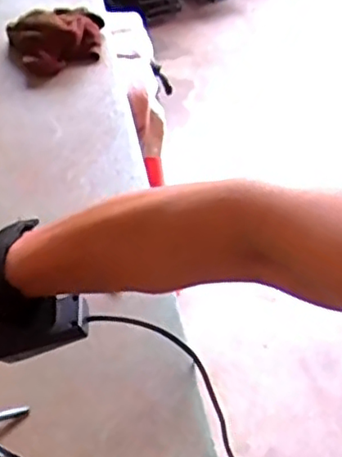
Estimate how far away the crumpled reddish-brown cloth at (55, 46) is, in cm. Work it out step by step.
Endpoints: (8, 40), (102, 40)
Actual size ≈ 12.1 cm
Apparent size = 102 − 8 = 94 px
Focal length ≈ 640 px
Distance from the camera = focal length × actual size ÷ apparent size = 640 × 12.1 ÷ 94 = 82.4 cm
